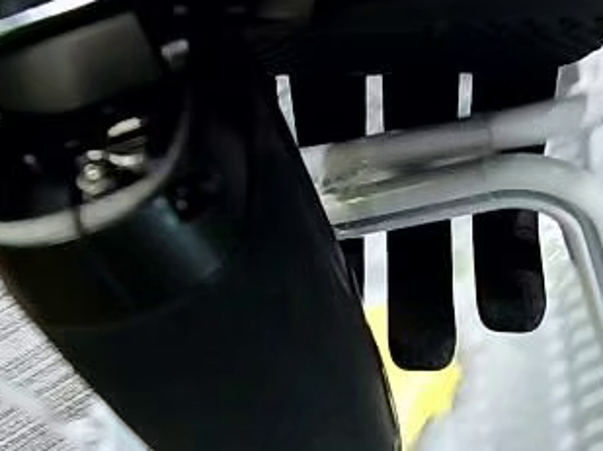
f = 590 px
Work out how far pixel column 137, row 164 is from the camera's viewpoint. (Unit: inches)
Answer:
2.2 in
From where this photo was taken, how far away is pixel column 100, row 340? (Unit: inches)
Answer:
2.3 in
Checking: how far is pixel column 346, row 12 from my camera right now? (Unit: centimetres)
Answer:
5.7 cm
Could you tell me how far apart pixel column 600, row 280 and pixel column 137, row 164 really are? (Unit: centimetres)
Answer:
9.3 cm
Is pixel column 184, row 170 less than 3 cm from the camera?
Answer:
no
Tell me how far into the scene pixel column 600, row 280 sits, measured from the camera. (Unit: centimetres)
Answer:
11.0 cm
